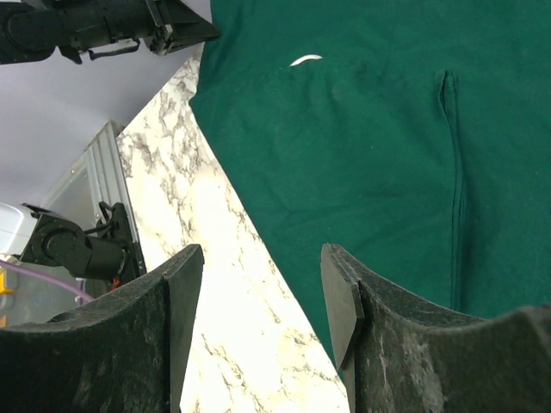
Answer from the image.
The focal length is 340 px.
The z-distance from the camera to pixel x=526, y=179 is 0.266 m.
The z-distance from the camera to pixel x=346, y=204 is 0.297 m.
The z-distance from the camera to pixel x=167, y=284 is 0.099 m.
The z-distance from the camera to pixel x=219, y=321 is 0.402 m.
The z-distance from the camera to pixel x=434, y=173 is 0.261 m.
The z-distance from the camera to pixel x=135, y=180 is 0.568 m.
